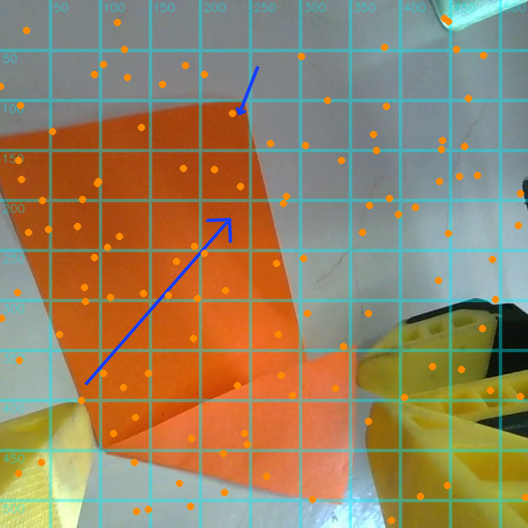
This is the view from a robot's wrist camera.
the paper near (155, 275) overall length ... 155mm
